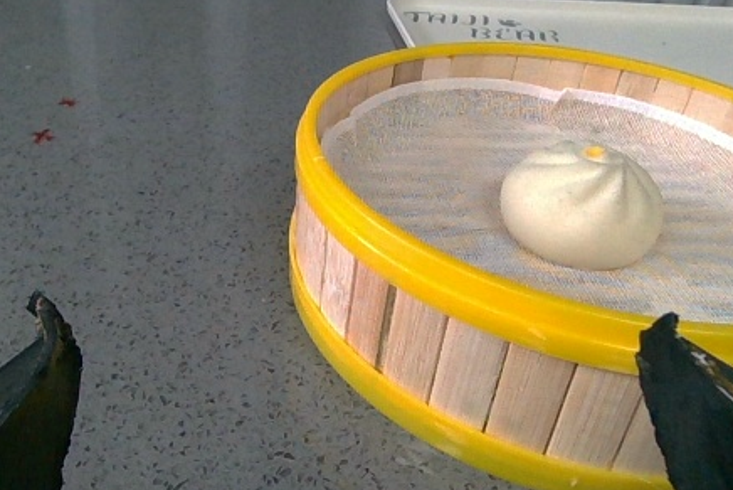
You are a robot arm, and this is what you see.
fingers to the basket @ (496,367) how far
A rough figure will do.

4 in

